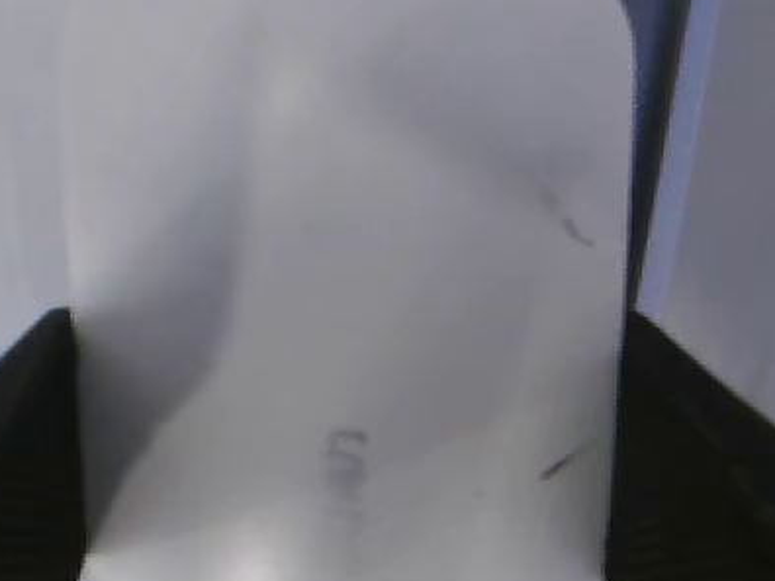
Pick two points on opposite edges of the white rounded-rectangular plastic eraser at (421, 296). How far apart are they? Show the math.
Actual size ≈ 5.9 cm
Endpoints: (71, 296), (623, 296)
Apparent size = 623 - 71 = 552 px
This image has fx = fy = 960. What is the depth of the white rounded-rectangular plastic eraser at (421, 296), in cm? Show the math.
Depth = focal length * actual size / apparent size = 960 * 5.9 / 552 = 10.3 cm
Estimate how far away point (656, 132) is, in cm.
14.9
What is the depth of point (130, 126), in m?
0.100
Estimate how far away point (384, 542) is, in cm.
10.7
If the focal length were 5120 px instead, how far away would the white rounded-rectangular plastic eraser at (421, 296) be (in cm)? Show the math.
Depth = focal length * actual size / apparent size = 5120 * 5.9 / 552 = 54.7 cm
